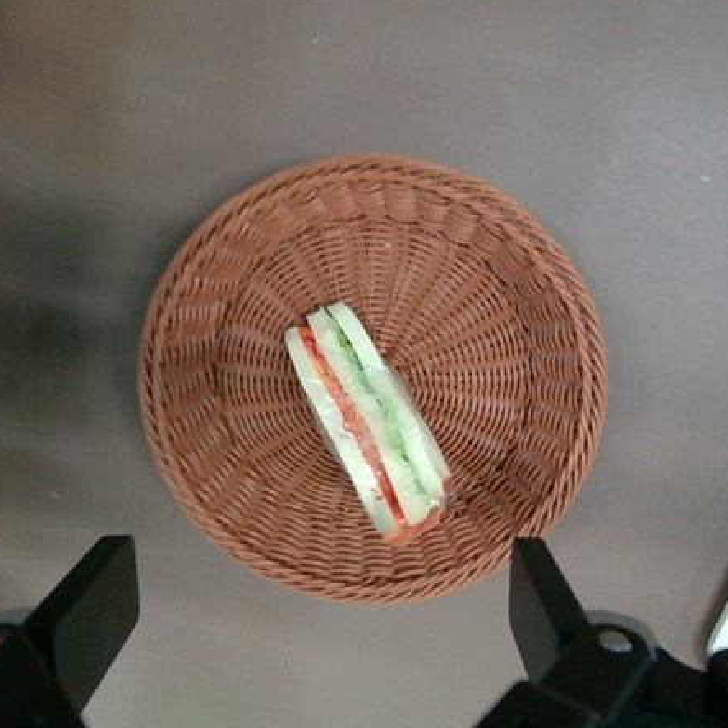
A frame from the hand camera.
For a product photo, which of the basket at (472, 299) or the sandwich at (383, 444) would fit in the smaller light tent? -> The sandwich
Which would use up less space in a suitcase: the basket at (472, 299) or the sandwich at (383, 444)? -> The sandwich
